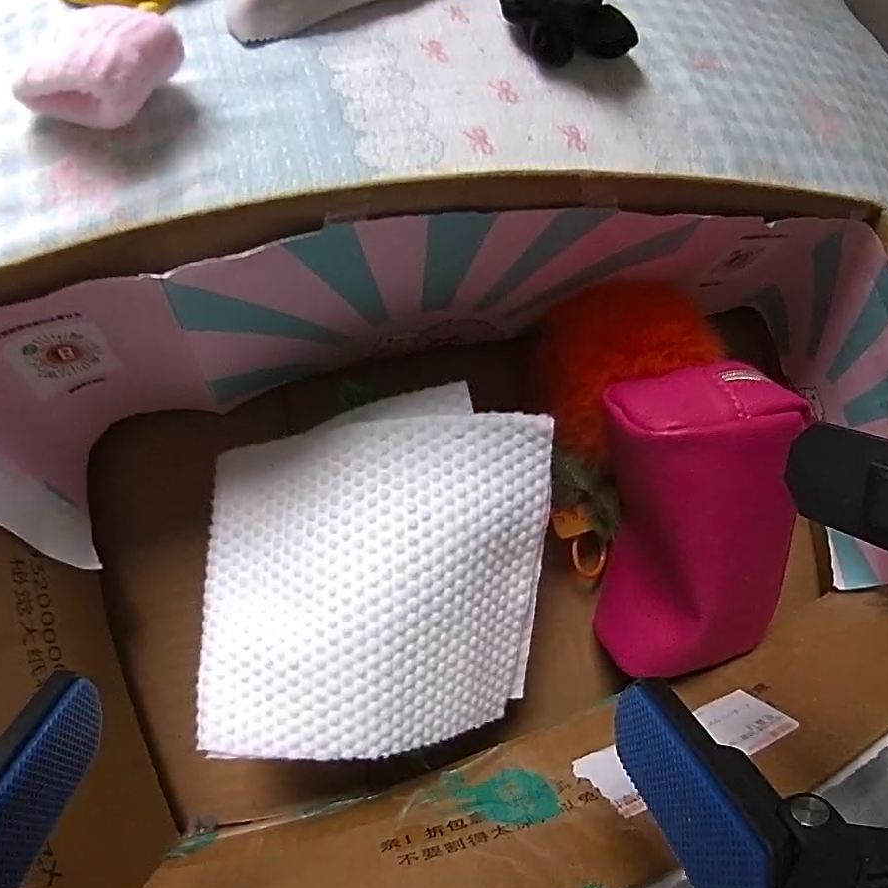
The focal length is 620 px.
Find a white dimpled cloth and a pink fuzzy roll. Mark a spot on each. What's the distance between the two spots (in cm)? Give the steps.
White dimpled cloth: pixel (373, 558), depth ≈ 16.3 cm
Pink fuzzy roll: pixel (102, 60), depth ≈ 17.4 cm
Difference in the image plane ≈ 21.3 cm
Depth difference = 17.4 - 16.3 = 1.1 cm
Distance = √(difference in the image plane² + depth difference²) = √(21.3² + 1.1²) = 21.3 cm
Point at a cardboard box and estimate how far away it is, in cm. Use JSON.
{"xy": [186, 872], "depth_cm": 15.4}
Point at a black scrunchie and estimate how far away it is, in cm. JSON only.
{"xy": [556, 6], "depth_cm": 20.3}
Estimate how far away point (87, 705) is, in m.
0.106
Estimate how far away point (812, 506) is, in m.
0.090
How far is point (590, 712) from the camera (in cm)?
18.7
